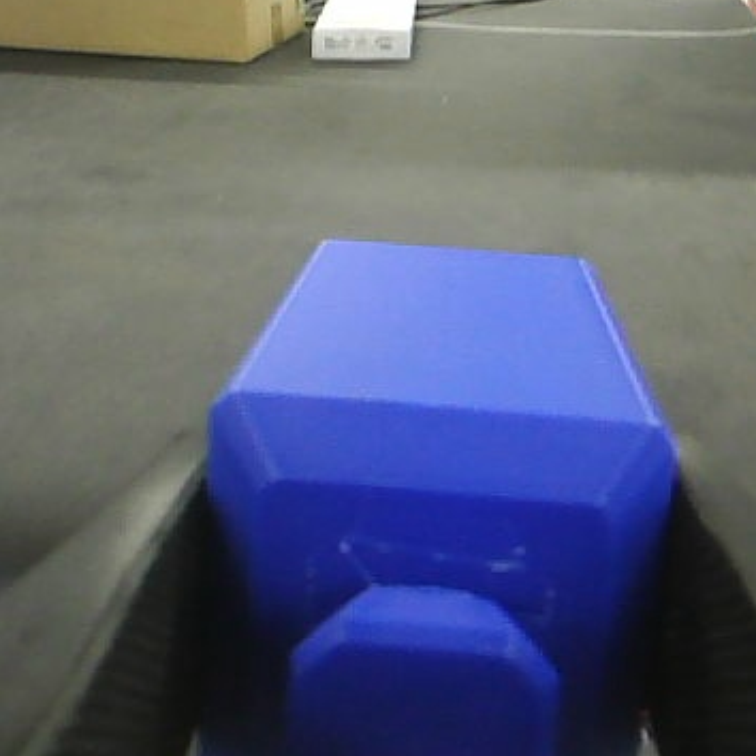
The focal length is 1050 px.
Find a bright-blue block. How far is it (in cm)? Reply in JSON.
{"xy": [436, 419], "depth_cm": 10.0}
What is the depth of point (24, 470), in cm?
58.1
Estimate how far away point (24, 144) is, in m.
1.123
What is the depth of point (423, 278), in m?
0.149
